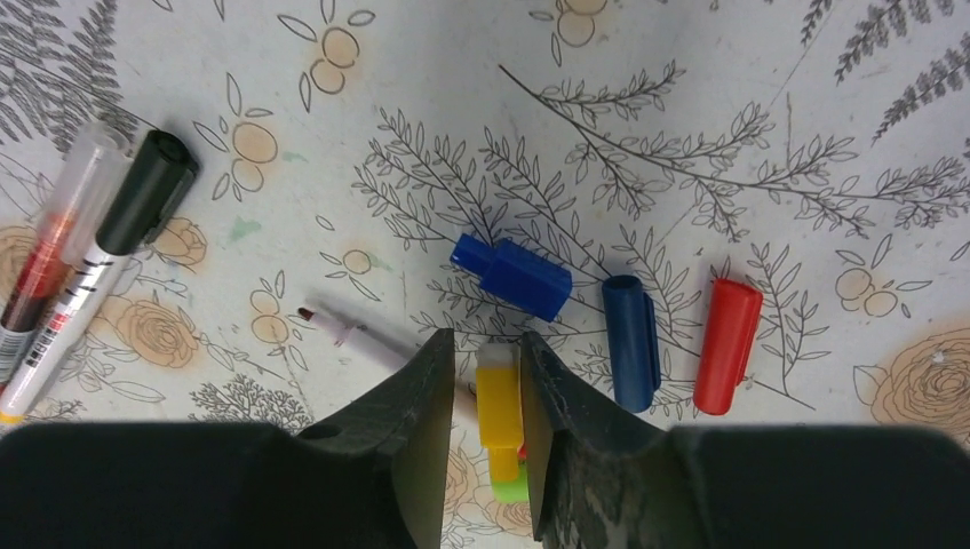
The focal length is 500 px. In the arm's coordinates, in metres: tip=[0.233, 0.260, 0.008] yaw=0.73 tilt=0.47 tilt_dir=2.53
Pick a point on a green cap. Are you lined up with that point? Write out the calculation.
Green cap: pixel (509, 493)
Spot straight below the gripper: (486, 338)
Gap right in the image: about 0.008 m
Gap up in the image: about -0.058 m
Image right, in the arm's axes = (cos(yaw), sin(yaw)) = (cos(0.73), sin(0.73)) = (0.745, 0.667)
Image up, in the arm's axes = (-sin(yaw), cos(yaw)) = (-0.667, 0.745)
Move = gap right * image right + gap up * image up = 0.008 * (0.745, 0.667) + (-0.058) * (-0.667, 0.745) = (0.045, -0.038) m
Goal = tip + move = (0.233, 0.260) + (0.045, -0.038) = (0.278, 0.222) m
Length of the move = sqrt(0.045^2 + (-0.038)^2) = 0.059 m
Lined up (within 0.02 m)? 0.059 >= 0.02, so no
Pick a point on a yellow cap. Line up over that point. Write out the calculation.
Yellow cap: pixel (500, 405)
Spot straight below the gripper: (486, 338)
Gap right in the image: about 0.006 m
Gap up in the image: about -0.015 m
Image right, in the arm's axes = (cos(yaw), sin(yaw)) = (cos(0.73), sin(0.73)) = (0.745, 0.667)
Image up, in the arm's axes = (-sin(yaw), cos(yaw)) = (-0.667, 0.745)
Move = gap right * image right + gap up * image up = 0.006 * (0.745, 0.667) + (-0.015) * (-0.667, 0.745) = (0.014, -0.007) m
Goal = tip + move = (0.233, 0.260) + (0.014, -0.007) = (0.247, 0.253) m
Length of the move = sqrt(0.014^2 + (-0.007)^2) = 0.016 m
Lined up before moving (within 0.02 m)? 0.016 < 0.02, so yes
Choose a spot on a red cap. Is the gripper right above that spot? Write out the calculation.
Red cap: pixel (726, 344)
Spot straight below the gripper: (486, 338)
Gap right in the image: about 0.068 m
Gap up in the image: about 0.005 m
Image right, in the arm's axes = (cos(yaw), sin(yaw)) = (cos(0.73), sin(0.73)) = (0.745, 0.667)
Image up, in the arm's axes = (-sin(yaw), cos(yaw)) = (-0.667, 0.745)
Move = gap right * image right + gap up * image up = 0.068 * (0.745, 0.667) + 0.005 * (-0.667, 0.745) = (0.047, 0.049) m
Goal = tip + move = (0.233, 0.260) + (0.047, 0.049) = (0.280, 0.309) m
Length of the move = sqrt(0.047^2 + 0.049^2) = 0.068 m
Lined up (within 0.02 m)? 0.068 >= 0.02, so no
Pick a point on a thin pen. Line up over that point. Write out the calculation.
Thin pen: pixel (344, 329)
Spot straight below the gripper: (486, 338)
Gap right in the image: about -0.047 m
Gap up in the image: about -0.003 m
Image right, in the arm's axes = (cos(yaw), sin(yaw)) = (cos(0.73), sin(0.73)) = (0.745, 0.667)
Image up, in the arm's axes = (-sin(yaw), cos(yaw)) = (-0.667, 0.745)
Move = gap right * image right + gap up * image up = -0.047 * (0.745, 0.667) + (-0.003) * (-0.667, 0.745) = (-0.033, -0.034) m
Goal = tip + move = (0.233, 0.260) + (-0.033, -0.034) = (0.200, 0.226) m
Length of the move = sqrt((-0.033)^2 + (-0.034)^2) = 0.047 m
Lined up before moving (within 0.02 m)? 0.047 >= 0.02, so no
